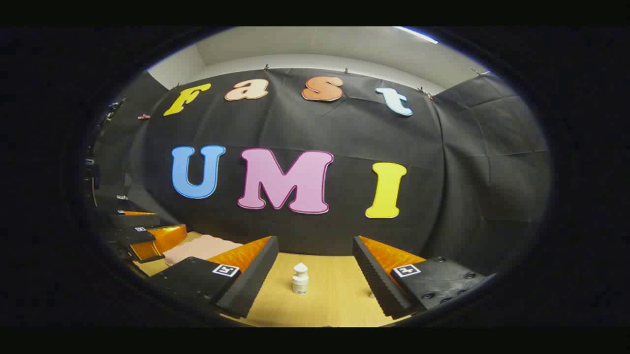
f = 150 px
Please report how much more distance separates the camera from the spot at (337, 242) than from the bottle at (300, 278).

276mm

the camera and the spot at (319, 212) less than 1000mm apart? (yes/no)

yes

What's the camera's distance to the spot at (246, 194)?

546mm

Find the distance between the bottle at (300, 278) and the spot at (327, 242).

289mm

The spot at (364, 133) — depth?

535mm

